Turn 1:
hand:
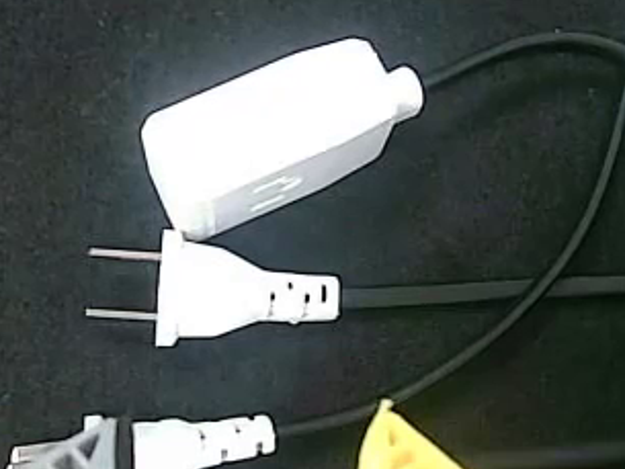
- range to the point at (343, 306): 20.1 centimetres.
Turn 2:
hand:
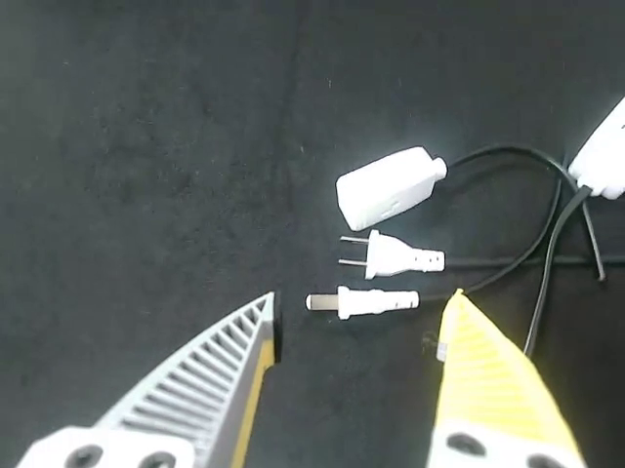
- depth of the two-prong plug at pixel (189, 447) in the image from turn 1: 17.9 centimetres.
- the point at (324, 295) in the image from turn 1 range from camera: 19.8 centimetres.
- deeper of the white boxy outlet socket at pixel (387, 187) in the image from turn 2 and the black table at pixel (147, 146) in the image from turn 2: The black table.
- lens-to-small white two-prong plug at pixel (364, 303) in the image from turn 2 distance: 20.2 centimetres.
